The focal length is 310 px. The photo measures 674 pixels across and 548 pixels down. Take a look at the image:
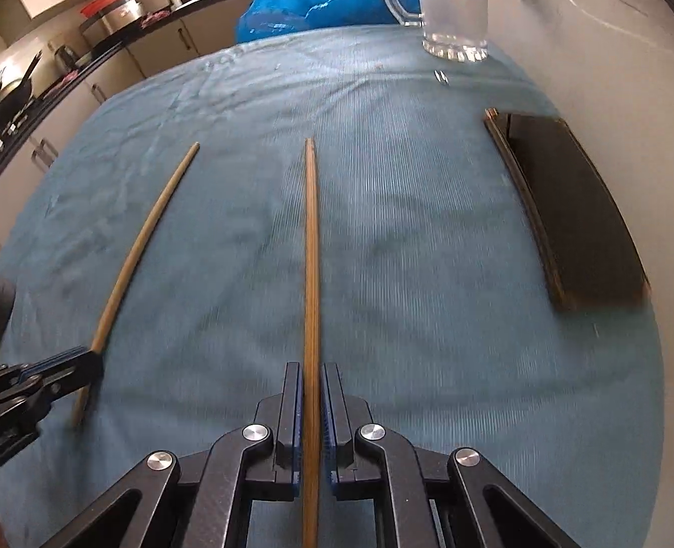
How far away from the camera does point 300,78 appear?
0.27 meters

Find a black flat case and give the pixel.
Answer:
(578, 206)

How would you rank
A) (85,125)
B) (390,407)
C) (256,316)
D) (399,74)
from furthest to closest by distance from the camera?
(85,125) → (399,74) → (256,316) → (390,407)

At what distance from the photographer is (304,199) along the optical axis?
0.590 ft

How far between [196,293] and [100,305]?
0.09 meters

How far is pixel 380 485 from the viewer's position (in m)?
0.06

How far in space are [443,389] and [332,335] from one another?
5.5cm

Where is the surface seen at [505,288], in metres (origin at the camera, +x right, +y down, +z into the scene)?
(0.084, 0.006, 0.137)

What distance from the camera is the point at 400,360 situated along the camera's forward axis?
12.7 cm

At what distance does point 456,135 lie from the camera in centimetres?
19.4

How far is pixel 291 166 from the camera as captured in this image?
197 mm

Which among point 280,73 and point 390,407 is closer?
point 390,407

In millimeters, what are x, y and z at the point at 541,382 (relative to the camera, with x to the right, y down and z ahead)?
(95, 47, 111)

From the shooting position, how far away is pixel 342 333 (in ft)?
0.45

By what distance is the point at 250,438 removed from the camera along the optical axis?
0.07 m

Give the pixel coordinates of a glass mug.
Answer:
(455, 1)

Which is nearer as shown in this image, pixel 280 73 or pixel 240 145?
pixel 240 145

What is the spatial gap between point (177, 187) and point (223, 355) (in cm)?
14.6

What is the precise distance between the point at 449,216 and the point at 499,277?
44 mm
